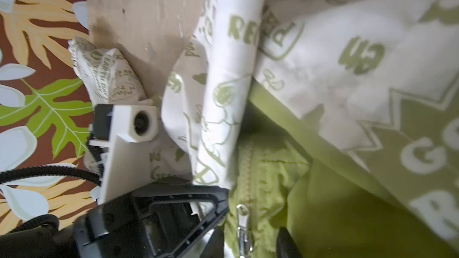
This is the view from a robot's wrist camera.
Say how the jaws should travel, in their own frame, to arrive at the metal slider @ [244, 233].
Left 0.3 centimeters; down 2.8 centimeters; forward 2.4 centimeters.
